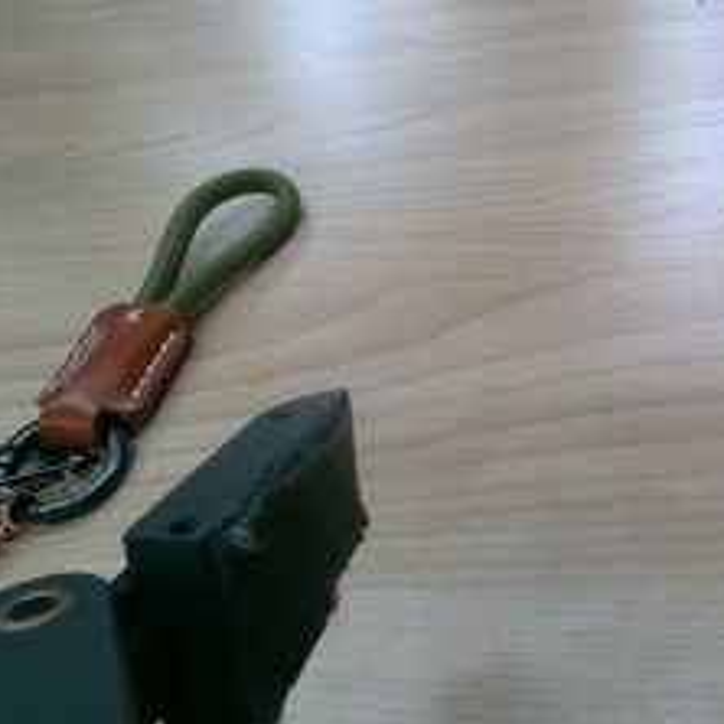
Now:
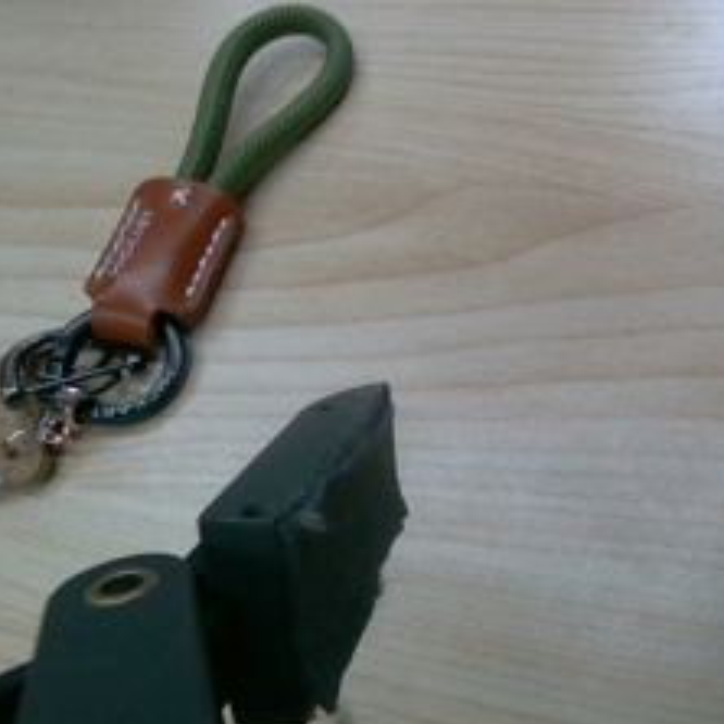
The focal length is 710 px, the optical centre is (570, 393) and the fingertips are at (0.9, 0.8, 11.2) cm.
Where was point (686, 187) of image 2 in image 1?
[596, 261]
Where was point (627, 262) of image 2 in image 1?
[546, 326]
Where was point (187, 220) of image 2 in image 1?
[138, 334]
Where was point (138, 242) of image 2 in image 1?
[90, 356]
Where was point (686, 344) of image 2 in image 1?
[604, 385]
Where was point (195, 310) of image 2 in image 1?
[140, 410]
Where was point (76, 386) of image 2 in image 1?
[16, 487]
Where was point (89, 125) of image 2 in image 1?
[65, 283]
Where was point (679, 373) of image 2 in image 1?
[600, 410]
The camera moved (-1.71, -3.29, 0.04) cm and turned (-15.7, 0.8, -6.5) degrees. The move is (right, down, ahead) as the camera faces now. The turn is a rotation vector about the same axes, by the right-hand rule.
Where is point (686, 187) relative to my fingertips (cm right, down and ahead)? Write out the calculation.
Match in image 1: (596, 261)
Lens distortion: small
Without the rotation = (596, 261) rotated by (15.7, -0.8, 6.5) degrees = (616, 48)
Disparity in y = 48 - 187 = -139 px
Pixels from centre = 48 - 393 = -345 px
Depth = (focal length * move down - pixels from centre * move ahead) / disparity = (710 * (-3.29) - (-345) * 0.04) / (-139) = (-2335.9 - (-13.8)) / (-139) = -2322.1 / (-139) = 16.7 cm
Right of the camera = (x - centre x) * depth / focal length = (686 - 570) * 16.7 / 710 = 2.7 cm
Down from the camera = (y - centre y) * depth / focal length = (187 - 393) * 16.7 / 710 = -4.8 cm
Offset = (right, down, depth) - fingertips = (2.7, -4.8, 16.7) - (0.9, 0.8, 11.2) = (1.8, -5.6, 5.5) cm
Would the fingertips close on that exact spot? no
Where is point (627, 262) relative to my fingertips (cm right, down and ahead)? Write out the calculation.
Match in image 1: (546, 326)
Lens distortion: small
Without the rotation = (546, 326) rotated by (15.7, -0.8, 6.5) degrees = (554, 116)
Disparity in y = 116 - 262 = -146 px
Pixels from centre = 116 - 393 = -277 px
Depth = (focal length * move down - pixels from centre * move ahead) / disparity = (710 * (-3.29) - (-277) * 0.04) / (-146) = (-2335.9 - (-11.08)) / (-146) = -2324.82 / (-146) = 15.9 cm
Right of the camera = (x - centre x) * depth / focal length = (627 - 570) * 15.9 / 710 = 1.3 cm
Down from the camera = (y - centre y) * depth / focal length = (262 - 393) * 15.9 / 710 = -2.9 cm
Offset = (right, down, depth) - fingertips = (1.3, -2.9, 15.9) - (0.9, 0.8, 11.2) = (0.4, -3.7, 4.7) cm
Would the fingertips close on that exact spot? no
